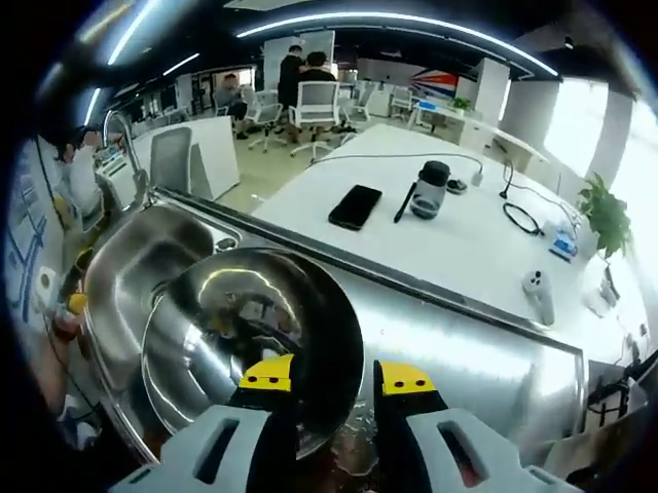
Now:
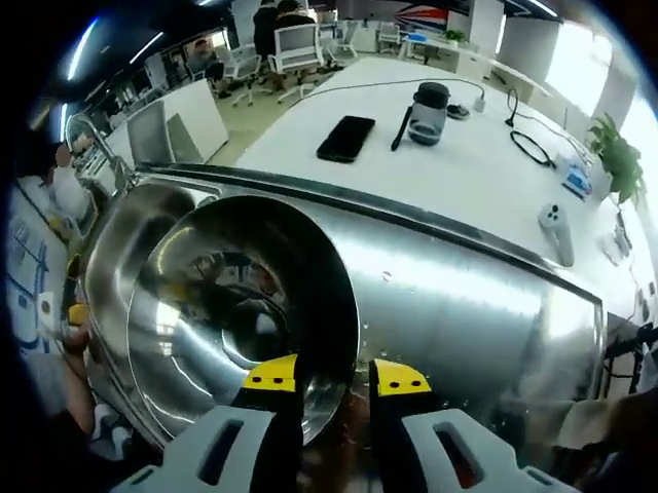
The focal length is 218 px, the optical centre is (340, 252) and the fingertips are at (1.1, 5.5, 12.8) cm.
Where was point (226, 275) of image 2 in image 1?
[250, 311]
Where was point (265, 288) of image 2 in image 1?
[283, 326]
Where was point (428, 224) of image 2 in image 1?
[420, 290]
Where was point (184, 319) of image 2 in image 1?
[204, 341]
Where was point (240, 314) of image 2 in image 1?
[252, 346]
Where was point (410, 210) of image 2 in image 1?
[405, 277]
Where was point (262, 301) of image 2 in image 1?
[275, 339]
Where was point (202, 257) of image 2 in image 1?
[231, 292]
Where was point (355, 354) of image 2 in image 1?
[356, 394]
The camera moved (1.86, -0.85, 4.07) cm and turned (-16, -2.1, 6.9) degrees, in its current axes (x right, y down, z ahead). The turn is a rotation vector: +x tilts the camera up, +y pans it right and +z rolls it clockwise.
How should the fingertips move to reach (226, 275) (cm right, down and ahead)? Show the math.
In image 1: (250, 311)
Lens distortion: small
Without the rotation = (250, 311) rotated by (16, 2.1, -6.9) degrees = (266, 258)
Parallax in x = 266 - 226 = 40 px
Pixels from centre = 266 - 340 = -74 px
Depth = (focal length × move right - pixels from centre × move ahead) / parallax = (218 × 1.86 - (-74) × 4.07) / 40 = (405.48 - (-301.18)) / 40 = 706.66 / 40 = 17.7 cm
Right of the camera ≈ -10.3 cm
Down from the camera ≈ 2.1 cm
From the fingertips = (right, down, depth) - fingertips = (-10.3, 2.1, 17.7) - (1.1, 5.5, 12.8) = (-11.4, -3.4, 4.9) cm
If I closed now, would that point be between the fingertips? no
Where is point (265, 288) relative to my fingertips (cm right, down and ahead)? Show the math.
In image 1: (283, 326)
Lens distortion: small
Without the rotation = (283, 326) rotated by (16, 2.1, -6.9) degrees = (300, 268)
Parallax in x = 300 - 265 = 35 px
Pixels from centre = 300 - 340 = -40 px
Depth = (focal length × move right - pixels from centre × move ahead) / parallax = (218 × 1.86 - (-40) × 4.07) / 35 = (405.48 - (-162.8)) / 35 = 568.28 / 35 = 16.2 cm
Right of the camera ≈ -5.8 cm
Down from the camera ≈ 2.8 cm
From the fingertips = (right, down, depth) - fingertips = (-5.8, 2.8, 16.2) - (1.1, 5.5, 12.8) = (-6.9, -2.7, 3.4) cm
If I closed now, would that point be between the fingertips? no
